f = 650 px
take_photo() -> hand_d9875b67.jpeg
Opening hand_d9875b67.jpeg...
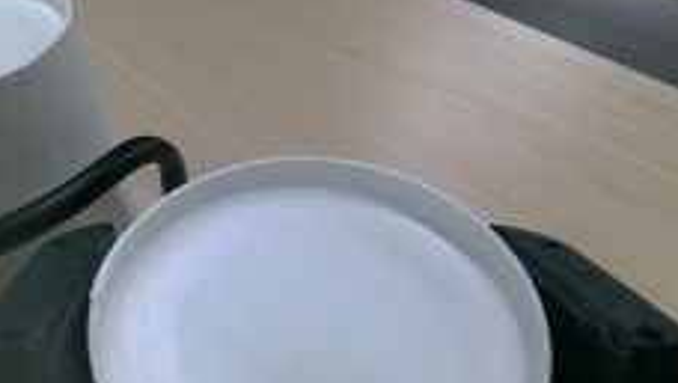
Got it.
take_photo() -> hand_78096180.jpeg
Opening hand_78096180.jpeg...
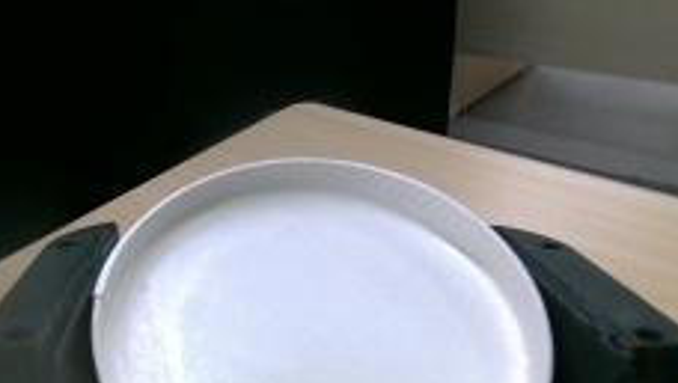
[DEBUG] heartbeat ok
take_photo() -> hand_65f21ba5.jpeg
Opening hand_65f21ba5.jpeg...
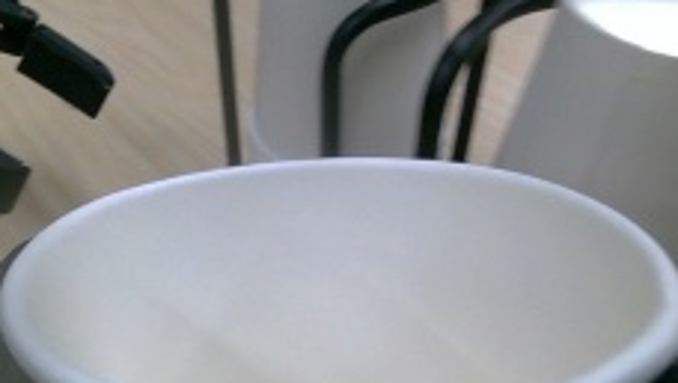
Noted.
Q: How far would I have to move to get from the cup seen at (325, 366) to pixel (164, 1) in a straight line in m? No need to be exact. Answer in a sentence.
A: The distance is about 0.43 m.
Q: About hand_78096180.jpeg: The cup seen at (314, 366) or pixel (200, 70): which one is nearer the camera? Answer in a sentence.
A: The cup seen at (314, 366) is in front.
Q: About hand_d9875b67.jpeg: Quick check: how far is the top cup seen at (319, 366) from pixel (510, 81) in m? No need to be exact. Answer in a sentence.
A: I get 0.36 m.
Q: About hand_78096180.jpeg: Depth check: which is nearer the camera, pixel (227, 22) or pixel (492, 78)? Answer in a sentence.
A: Pixel (227, 22) sits closer.
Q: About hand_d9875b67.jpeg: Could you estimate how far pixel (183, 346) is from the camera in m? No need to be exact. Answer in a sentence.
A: It's about 0.07 m away.
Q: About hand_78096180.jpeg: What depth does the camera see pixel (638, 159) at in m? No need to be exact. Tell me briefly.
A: Roughly 1.97 m.
